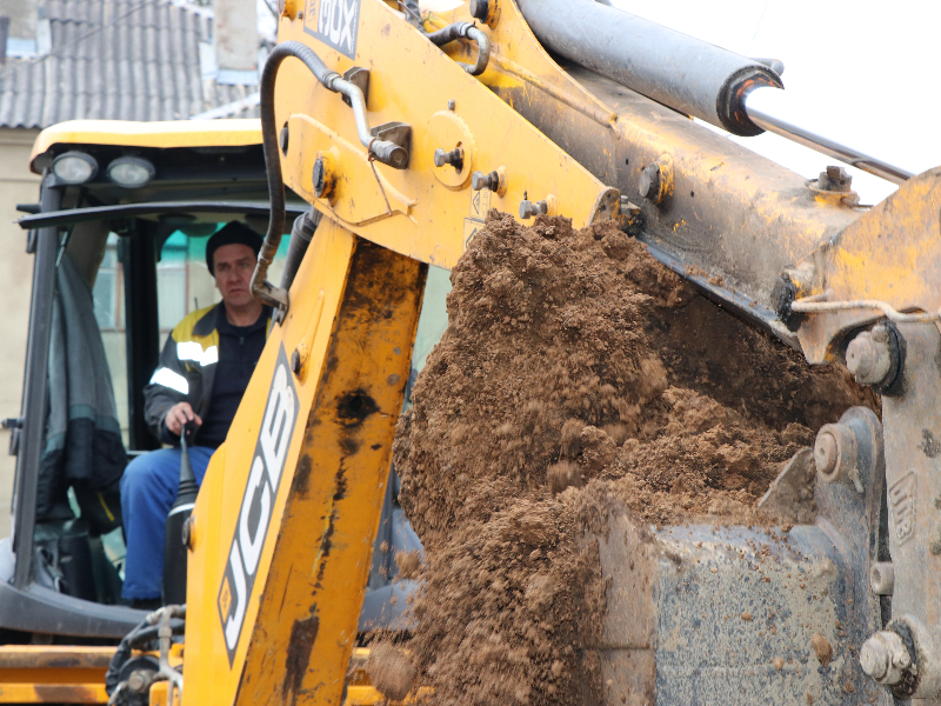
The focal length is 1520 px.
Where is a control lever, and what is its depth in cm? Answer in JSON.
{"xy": [178, 525], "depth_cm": 426.7}
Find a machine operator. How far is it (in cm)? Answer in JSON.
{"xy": [192, 398], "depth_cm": 476.7}
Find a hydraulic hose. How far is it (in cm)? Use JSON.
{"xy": [273, 154], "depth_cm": 331.8}
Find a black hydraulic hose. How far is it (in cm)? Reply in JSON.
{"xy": [139, 643], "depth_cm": 397.3}
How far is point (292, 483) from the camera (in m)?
3.235
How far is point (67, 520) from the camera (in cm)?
473.7
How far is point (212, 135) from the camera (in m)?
4.423
